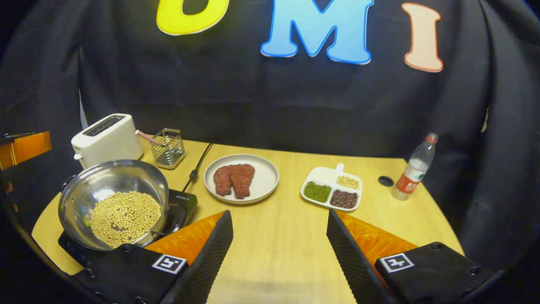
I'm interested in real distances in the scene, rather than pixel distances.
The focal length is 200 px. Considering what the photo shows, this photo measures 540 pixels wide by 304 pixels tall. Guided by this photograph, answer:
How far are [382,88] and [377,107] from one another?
77mm

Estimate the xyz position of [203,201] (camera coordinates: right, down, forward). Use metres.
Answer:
(-0.170, 0.146, 0.469)

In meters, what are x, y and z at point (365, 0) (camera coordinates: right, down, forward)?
(0.300, -0.536, 0.380)

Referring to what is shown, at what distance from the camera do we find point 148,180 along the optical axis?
15.27 inches

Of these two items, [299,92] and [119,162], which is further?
[299,92]

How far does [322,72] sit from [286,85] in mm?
123

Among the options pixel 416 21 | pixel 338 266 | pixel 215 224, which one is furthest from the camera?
pixel 416 21

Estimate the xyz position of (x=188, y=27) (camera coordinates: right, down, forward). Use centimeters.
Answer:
(-27.7, -44.9, 47.4)

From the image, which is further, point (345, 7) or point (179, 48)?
point (179, 48)

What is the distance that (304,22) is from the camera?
0.46 m

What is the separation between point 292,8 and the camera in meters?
0.43

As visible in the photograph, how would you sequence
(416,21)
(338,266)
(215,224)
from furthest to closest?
1. (416,21)
2. (338,266)
3. (215,224)

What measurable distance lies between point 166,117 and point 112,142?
293 mm

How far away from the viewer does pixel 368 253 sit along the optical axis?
0.08 metres

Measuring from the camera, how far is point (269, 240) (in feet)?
1.24

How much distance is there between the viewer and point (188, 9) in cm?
43.6

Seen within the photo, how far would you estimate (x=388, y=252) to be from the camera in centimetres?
7.8

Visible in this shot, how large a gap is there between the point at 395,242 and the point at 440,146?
2.650ft

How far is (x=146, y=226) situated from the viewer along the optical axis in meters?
0.30

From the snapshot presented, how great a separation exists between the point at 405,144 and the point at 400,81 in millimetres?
280

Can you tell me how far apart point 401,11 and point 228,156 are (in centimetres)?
80.7

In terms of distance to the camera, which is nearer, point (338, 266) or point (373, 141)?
point (338, 266)

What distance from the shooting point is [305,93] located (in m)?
0.58
